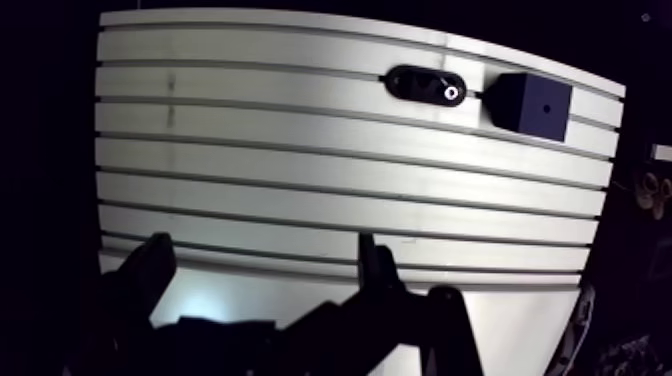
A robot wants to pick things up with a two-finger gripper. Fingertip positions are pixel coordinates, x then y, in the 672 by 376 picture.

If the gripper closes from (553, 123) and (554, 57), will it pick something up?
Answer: No

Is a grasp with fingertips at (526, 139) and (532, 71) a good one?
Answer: Yes

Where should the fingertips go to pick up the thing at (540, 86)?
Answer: [[532, 71], [532, 140]]

